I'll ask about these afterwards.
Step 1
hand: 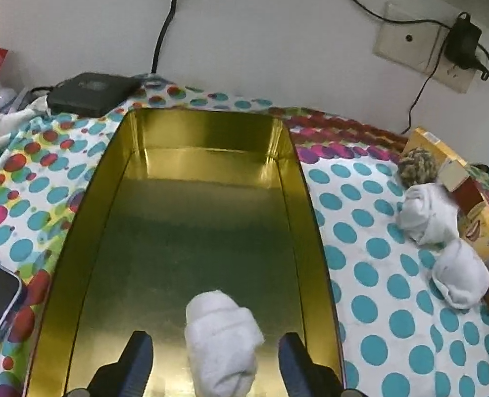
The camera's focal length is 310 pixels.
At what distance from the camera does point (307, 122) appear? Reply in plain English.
Its depth is about 41.3 cm.
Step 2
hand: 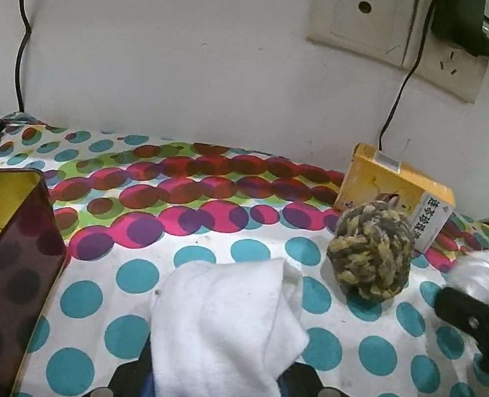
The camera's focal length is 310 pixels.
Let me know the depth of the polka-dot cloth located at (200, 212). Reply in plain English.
Its depth is about 20.9 cm.
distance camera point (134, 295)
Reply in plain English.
Close to 14.7 cm.
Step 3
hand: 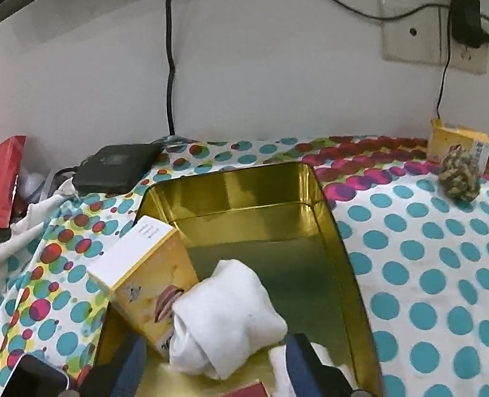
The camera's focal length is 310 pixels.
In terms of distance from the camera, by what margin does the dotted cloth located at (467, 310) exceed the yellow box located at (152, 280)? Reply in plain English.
Depth difference is 2.8 cm.
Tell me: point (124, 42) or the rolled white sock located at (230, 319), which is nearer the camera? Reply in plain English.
Going with the rolled white sock located at (230, 319).
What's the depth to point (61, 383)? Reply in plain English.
Approximately 16.8 cm.
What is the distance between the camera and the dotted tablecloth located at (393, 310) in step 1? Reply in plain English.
The dotted tablecloth located at (393, 310) in step 1 sits about 21.7 cm away.
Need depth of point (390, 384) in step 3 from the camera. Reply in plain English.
15.7 cm or so.
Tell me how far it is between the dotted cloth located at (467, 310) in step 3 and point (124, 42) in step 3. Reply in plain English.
About 49.3 cm.
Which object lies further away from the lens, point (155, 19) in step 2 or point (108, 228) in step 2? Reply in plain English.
The more distant is point (155, 19) in step 2.
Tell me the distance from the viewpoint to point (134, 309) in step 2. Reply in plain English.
Estimated at 13.9 cm.
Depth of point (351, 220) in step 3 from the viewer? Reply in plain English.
It's roughly 28.6 cm from the lens.
